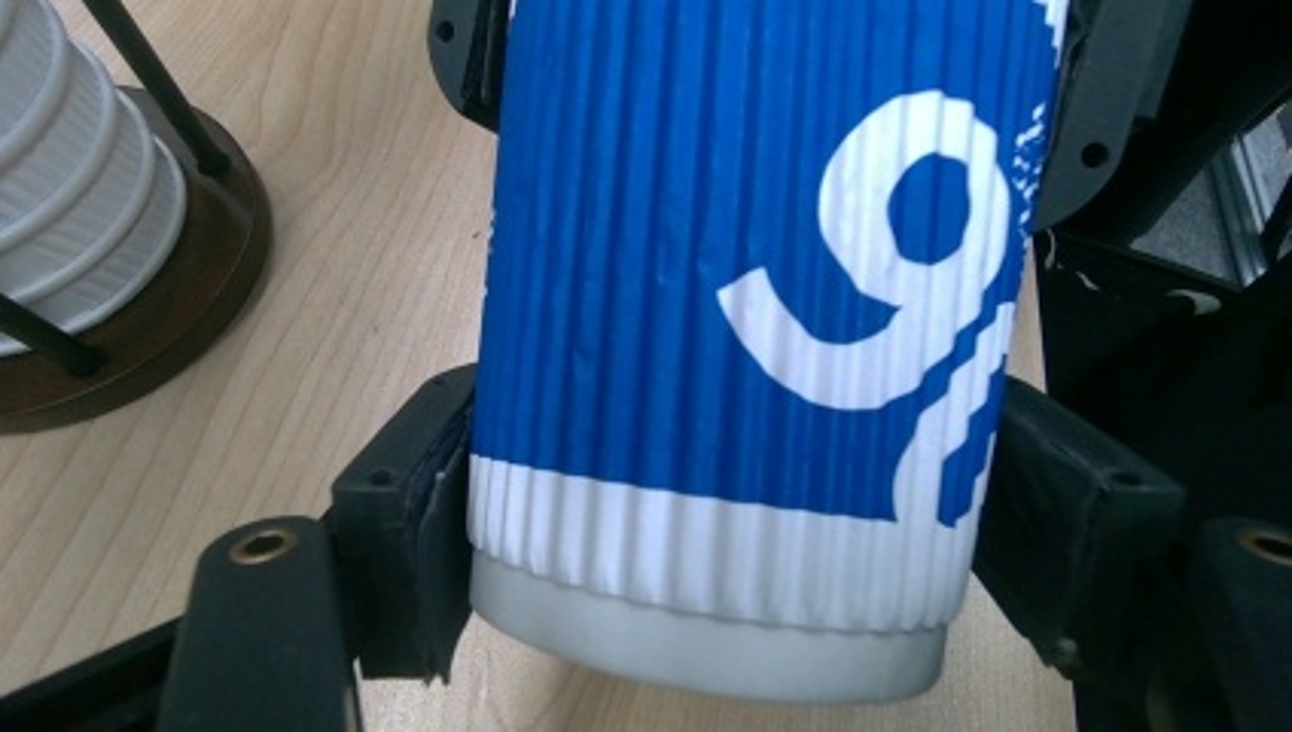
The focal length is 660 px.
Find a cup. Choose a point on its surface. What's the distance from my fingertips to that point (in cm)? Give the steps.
Where the fingertips would meet: pixel (703, 410), depth ≈ 11.4 cm
Cup: pixel (769, 157), depth ≈ 5.6 cm
Ahead = object depth - fingertip depth = 5.6 - 11.4 = -5.8 cm
Right of the fingertips ≈ 0.1 cm
Down from the fingertips ≈ -2.5 cm
Straight-line distance = sqrt(ahead^2 + right^2 + down^2) = sqrt((-5.8)^2 + 0.1^2 + (-2.5)^2) = 6.3 cm
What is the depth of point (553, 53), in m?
0.061
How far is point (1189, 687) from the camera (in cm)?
5.8
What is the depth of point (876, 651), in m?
0.061
